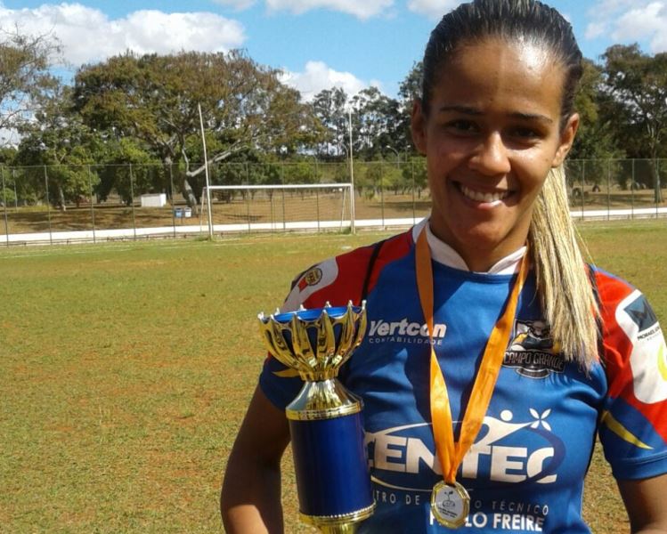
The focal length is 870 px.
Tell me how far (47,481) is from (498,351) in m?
4.47

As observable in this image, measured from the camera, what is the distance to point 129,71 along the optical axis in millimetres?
48219

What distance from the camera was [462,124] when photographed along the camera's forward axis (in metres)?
1.58

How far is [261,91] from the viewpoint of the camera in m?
49.2

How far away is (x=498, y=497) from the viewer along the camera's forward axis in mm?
1599

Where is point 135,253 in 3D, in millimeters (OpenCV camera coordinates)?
(-6024, -421, 26391)

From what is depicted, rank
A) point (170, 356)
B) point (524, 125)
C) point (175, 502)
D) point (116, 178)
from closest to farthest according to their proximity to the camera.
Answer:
point (524, 125) < point (175, 502) < point (170, 356) < point (116, 178)

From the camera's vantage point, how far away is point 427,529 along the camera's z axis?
1591 millimetres

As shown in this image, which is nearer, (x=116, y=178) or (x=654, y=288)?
(x=654, y=288)

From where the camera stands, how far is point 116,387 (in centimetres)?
781

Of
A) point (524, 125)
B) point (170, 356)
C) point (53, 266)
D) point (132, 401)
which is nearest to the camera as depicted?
point (524, 125)

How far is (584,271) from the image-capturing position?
170 centimetres

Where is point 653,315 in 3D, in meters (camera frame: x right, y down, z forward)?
(0.61, 0.09, 1.64)

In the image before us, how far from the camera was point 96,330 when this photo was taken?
11094mm

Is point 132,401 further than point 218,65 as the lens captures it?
No

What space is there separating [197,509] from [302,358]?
3.61 m

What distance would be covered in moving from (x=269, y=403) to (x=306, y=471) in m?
0.28

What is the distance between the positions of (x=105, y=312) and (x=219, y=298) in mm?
1898

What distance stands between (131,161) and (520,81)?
49766mm

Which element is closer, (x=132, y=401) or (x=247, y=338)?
(x=132, y=401)

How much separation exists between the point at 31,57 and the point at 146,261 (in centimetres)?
2773

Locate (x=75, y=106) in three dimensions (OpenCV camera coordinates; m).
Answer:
(-14.83, -9.23, 49.72)

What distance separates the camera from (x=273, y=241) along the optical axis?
3061cm
